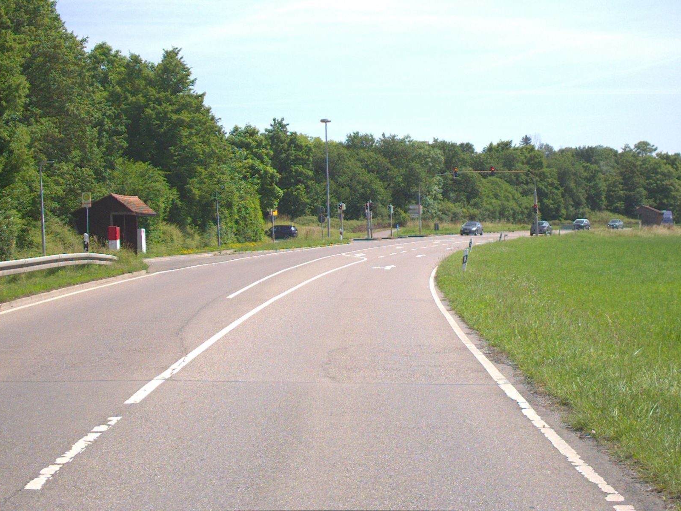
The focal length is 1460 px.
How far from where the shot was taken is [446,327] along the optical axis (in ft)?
74.4

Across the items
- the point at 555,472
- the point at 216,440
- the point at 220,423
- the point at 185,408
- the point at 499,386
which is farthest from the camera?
the point at 499,386

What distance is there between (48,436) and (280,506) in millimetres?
3255

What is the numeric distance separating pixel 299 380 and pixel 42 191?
45.9 metres

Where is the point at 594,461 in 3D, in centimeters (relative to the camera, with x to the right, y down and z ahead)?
(168, 135, 965)

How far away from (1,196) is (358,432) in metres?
44.6

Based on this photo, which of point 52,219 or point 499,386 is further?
point 52,219

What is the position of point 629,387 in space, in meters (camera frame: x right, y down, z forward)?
(2.52, 1.15, 12.77)

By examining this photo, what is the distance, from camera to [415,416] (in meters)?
11.9

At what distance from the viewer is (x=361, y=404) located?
41.4 ft

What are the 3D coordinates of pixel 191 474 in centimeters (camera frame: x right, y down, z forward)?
(-91, 133, 897)

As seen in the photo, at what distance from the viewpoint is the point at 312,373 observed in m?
15.3

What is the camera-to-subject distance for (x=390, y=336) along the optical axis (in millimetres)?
20623

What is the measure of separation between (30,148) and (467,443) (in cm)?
4835

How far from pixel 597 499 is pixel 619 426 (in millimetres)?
2570

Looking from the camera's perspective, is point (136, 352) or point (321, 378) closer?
point (321, 378)

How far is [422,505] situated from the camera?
8.06 metres

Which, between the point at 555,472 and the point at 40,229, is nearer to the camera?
the point at 555,472

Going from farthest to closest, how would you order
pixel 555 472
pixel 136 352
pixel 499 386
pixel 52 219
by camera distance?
pixel 52 219, pixel 136 352, pixel 499 386, pixel 555 472

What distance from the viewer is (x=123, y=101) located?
7810cm

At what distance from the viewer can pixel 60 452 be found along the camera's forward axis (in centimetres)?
986

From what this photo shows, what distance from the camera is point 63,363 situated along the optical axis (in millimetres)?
16215

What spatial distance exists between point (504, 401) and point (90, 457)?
4627mm
